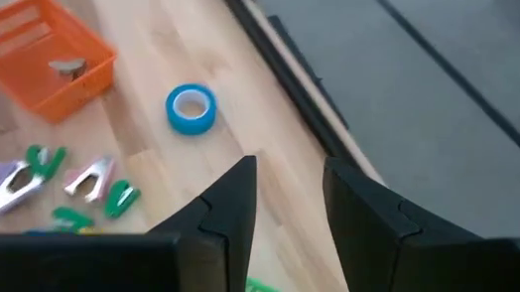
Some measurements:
### How wide does the blue tape roll at <193, 92> measure?
A. 0.013 m B. 0.028 m C. 0.060 m
C.

### What's the camera depth reading for the orange bin at <29, 35>?
A. 1.819 m B. 0.876 m C. 0.422 m D. 3.776 m
C.

